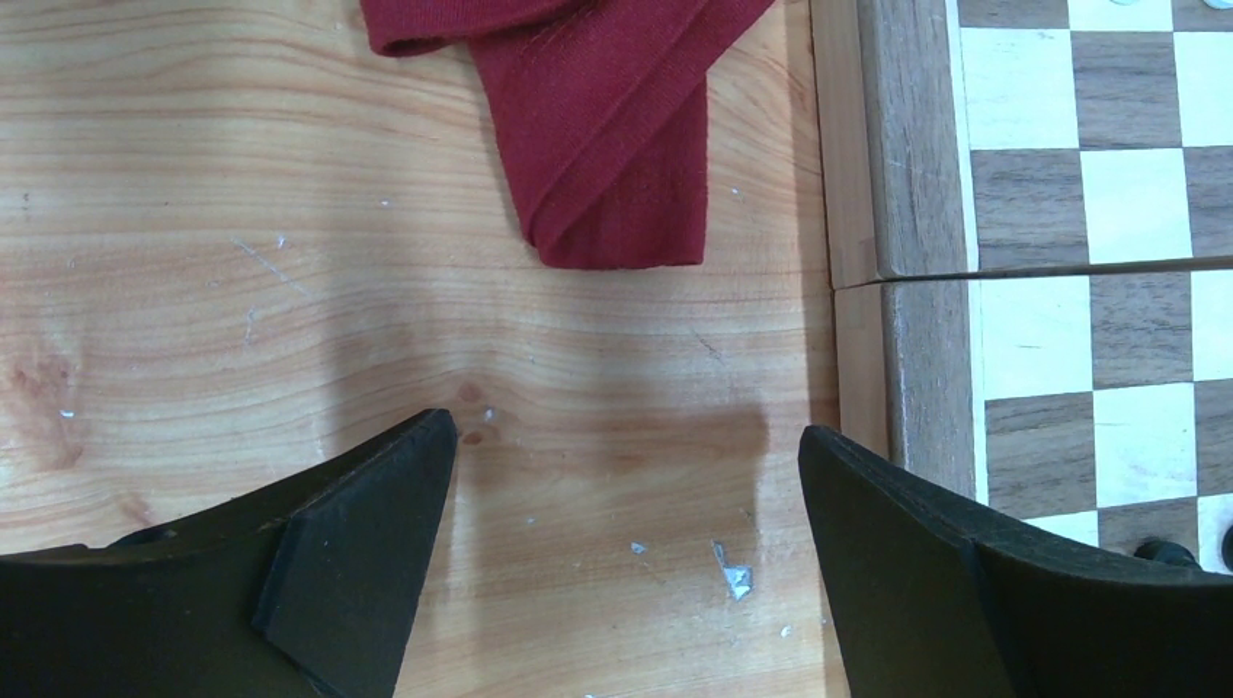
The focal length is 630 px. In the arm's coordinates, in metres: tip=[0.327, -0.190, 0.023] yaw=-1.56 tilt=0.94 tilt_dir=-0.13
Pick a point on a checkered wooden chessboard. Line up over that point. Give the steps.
Checkered wooden chessboard: at (1094, 79)
Going straight down, the gripper lands at: (617, 430)
Offset right in the image ≈ 0.113 m
Offset up in the image ≈ 0.089 m
Image right, in the arm's axes = (cos(yaw), sin(yaw)) = (cos(-1.56), sin(-1.56)) = (0.011, -1.000)
Image up, in the arm's axes = (-sin(yaw), cos(yaw)) = (1.000, 0.011)
Move = offset right × image right + offset up × image up = 0.113 × (0.011, -1.000) + 0.089 × (1.000, 0.011) = (0.090, -0.112) m
Goal = tip + move = (0.327, -0.190) + (0.090, -0.112) = (0.417, -0.302) m
Distance to move = √(0.090² + (-0.112)²) = 0.144 m
Lined up before moving (within 0.02 m)? 0.144 ≥ 0.02, so no
